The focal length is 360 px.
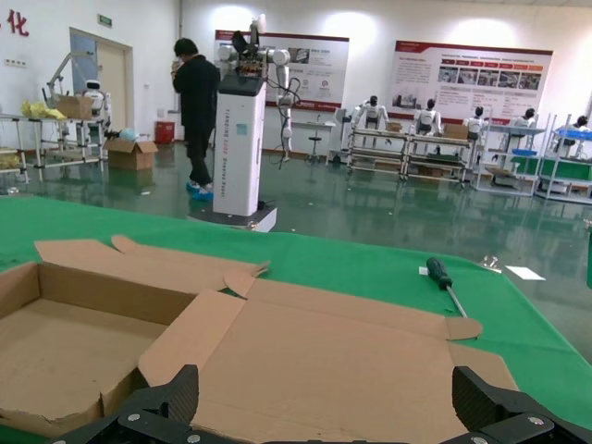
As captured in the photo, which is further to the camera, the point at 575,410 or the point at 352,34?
the point at 352,34

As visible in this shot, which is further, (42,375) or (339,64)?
(339,64)

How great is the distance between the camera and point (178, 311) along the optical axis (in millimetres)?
450

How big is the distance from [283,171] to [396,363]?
542.2cm

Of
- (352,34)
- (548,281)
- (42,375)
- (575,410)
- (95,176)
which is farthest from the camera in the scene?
(352,34)

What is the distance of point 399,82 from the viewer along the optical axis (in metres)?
6.245

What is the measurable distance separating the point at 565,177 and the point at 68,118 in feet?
22.261

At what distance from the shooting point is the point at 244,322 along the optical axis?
387 mm

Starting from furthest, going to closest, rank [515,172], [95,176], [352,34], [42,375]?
[352,34], [515,172], [95,176], [42,375]

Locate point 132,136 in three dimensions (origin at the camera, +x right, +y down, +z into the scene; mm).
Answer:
(-2336, -1241, 5093)

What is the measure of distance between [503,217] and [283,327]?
4.720 meters

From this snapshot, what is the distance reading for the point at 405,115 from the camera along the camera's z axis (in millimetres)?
6349

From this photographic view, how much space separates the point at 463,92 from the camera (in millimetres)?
6102

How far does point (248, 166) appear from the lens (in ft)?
8.304

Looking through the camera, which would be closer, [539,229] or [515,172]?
[539,229]

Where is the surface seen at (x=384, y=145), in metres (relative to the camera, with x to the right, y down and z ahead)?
(1.505, -1.371, 6.322)

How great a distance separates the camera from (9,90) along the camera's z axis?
465.3cm

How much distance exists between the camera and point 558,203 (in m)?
5.439

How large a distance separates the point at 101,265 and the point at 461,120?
6.762 meters

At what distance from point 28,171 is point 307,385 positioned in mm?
5296

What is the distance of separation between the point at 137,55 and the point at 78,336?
23.235ft

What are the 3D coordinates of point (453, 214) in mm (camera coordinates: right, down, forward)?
(1878, -122, 4361)

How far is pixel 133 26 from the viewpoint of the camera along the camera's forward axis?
6.109 metres
